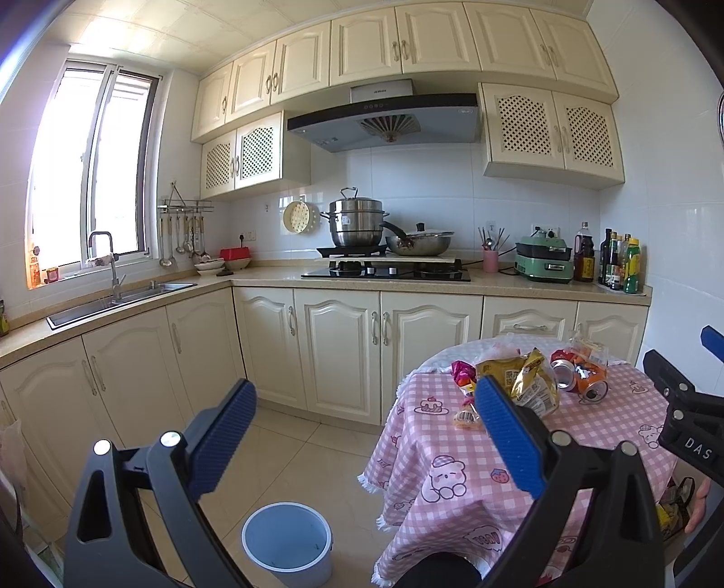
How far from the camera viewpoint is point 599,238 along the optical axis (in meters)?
1.18

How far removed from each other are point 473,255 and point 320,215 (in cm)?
92.8

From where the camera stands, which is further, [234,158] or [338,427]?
[234,158]

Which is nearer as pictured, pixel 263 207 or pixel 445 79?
pixel 445 79

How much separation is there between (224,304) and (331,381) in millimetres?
680

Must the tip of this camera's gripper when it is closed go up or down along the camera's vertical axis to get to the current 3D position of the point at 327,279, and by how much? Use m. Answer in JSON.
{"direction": "up", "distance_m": 0.133}

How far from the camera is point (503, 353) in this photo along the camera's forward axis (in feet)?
1.50

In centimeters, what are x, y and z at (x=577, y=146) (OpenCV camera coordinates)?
(101.6, -74.8, 87.7)

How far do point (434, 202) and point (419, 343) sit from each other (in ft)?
2.77

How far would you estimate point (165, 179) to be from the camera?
1.35 metres

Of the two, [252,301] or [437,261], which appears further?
[252,301]

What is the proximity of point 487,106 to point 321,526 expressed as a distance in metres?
1.75

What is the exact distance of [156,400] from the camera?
90.0 cm

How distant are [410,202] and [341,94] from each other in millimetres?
742

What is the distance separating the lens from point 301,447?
1.22 m

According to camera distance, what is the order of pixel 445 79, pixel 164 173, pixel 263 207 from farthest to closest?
pixel 263 207
pixel 164 173
pixel 445 79

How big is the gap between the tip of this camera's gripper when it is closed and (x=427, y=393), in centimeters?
37.0

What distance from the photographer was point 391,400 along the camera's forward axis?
1214 millimetres

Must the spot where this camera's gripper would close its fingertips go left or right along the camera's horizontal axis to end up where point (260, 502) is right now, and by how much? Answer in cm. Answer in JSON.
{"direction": "left", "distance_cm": 41.9}

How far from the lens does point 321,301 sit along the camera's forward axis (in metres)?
1.21

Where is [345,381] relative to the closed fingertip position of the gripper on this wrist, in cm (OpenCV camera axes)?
(-9.1, 33.2, 114.0)

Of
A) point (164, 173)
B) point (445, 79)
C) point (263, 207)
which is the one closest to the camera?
point (445, 79)

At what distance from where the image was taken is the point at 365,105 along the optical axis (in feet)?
3.30

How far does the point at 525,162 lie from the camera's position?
1003mm

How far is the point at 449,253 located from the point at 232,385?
1.43 m

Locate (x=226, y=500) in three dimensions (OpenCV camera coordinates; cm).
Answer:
(-57.0, 81.4, 83.0)

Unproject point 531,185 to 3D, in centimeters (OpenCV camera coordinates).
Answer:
(94.6, -66.7, 127.2)
